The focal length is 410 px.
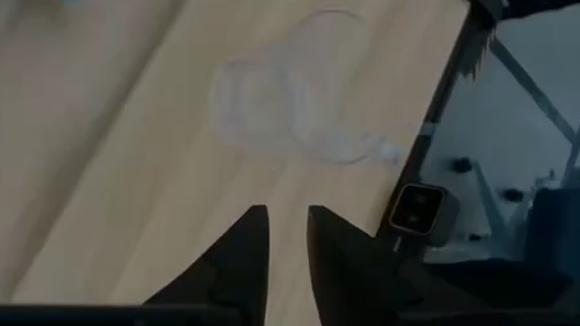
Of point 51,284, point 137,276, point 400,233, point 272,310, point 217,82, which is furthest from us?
point 400,233

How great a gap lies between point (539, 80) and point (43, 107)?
1989mm

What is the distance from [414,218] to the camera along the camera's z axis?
0.377 m

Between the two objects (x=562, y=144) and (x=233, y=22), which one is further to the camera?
(x=562, y=144)

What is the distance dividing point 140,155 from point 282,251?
122mm

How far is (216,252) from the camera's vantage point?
2.96 inches

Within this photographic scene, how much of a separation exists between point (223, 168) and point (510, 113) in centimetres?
171.0

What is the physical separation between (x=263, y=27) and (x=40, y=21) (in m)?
0.140

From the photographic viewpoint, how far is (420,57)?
13.93 inches

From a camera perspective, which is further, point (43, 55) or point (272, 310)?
point (272, 310)

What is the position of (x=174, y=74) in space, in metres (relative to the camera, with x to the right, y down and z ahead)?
(-0.071, -0.054, 0.243)

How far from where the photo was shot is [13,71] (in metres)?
0.232

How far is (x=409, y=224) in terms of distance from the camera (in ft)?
1.241

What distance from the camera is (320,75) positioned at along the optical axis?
301 millimetres

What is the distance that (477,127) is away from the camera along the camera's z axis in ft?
5.237

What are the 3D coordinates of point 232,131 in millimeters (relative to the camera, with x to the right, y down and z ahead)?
(-38, -20, 267)

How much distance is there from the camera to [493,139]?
65.14 inches
